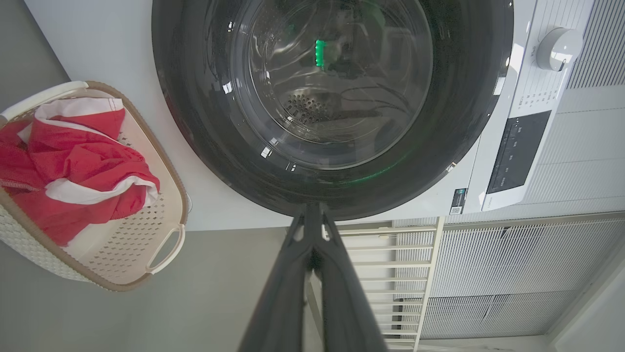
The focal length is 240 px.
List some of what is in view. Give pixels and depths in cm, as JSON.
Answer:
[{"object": "control knob", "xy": [556, 48], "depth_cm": 30.9}]

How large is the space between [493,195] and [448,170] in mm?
167

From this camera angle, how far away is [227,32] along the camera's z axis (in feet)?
1.13

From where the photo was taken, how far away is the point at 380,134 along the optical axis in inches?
17.46

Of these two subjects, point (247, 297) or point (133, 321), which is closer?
point (133, 321)

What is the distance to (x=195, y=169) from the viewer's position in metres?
0.48

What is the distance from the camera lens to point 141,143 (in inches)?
16.18

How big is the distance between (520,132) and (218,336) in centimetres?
103.9

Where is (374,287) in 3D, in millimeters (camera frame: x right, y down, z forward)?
(490, 809, 1865)

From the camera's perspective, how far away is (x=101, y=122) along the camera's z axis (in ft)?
1.16

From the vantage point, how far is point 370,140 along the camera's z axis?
1.484 ft

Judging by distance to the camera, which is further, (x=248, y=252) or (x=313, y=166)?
(x=248, y=252)

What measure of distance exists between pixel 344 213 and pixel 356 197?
0.04 meters

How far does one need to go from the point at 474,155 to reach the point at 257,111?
1.325 ft

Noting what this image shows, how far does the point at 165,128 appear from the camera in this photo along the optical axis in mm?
441

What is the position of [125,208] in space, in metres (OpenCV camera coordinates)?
(-0.302, 0.036, 0.367)

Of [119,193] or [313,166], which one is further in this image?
[313,166]

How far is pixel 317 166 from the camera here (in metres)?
0.48
